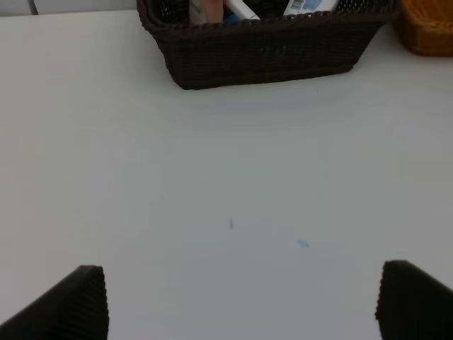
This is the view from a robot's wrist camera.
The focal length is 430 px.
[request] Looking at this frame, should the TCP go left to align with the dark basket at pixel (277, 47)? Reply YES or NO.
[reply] NO
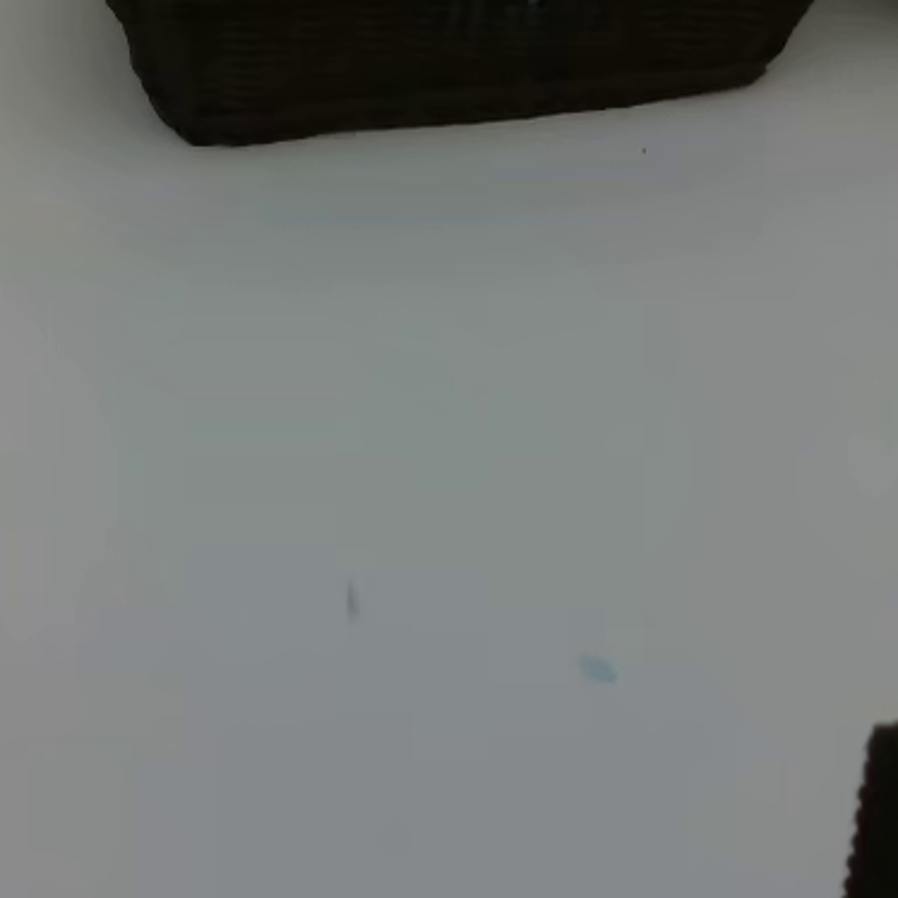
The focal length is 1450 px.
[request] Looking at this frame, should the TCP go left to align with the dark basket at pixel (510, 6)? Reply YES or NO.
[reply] NO
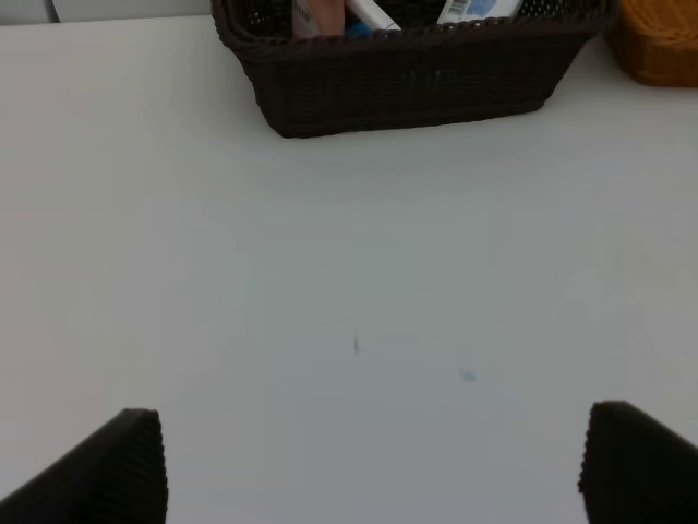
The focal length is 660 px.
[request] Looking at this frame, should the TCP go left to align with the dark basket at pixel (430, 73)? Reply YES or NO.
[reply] NO
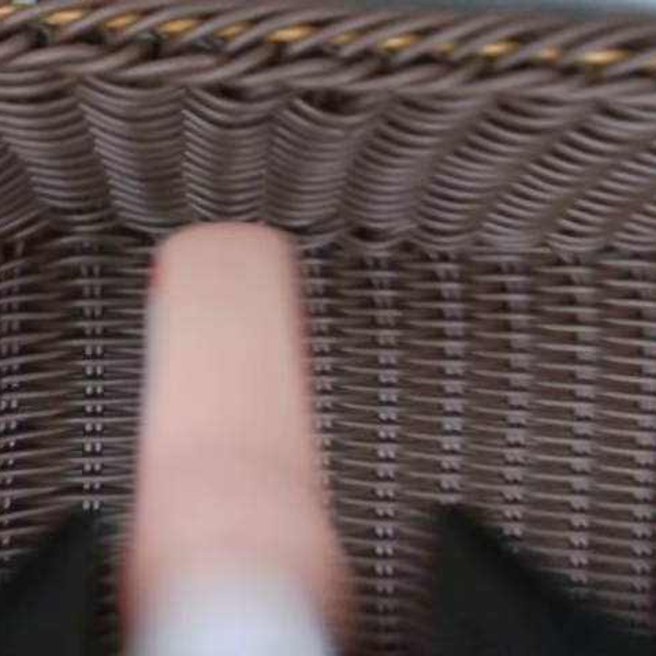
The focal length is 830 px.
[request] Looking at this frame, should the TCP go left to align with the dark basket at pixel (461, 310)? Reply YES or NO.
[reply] NO
